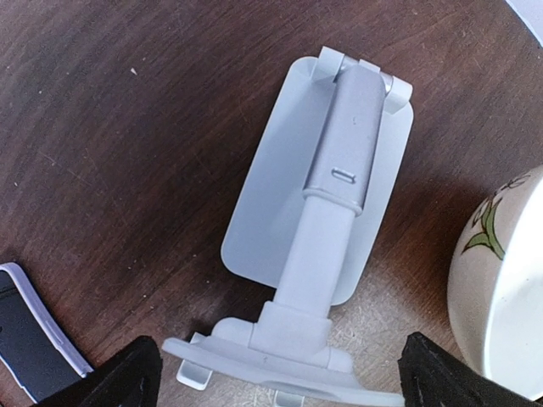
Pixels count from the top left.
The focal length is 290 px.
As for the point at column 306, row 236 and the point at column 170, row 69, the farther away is the point at column 170, row 69.
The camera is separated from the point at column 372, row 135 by 4 inches.
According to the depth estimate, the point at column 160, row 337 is 5 inches from the camera.
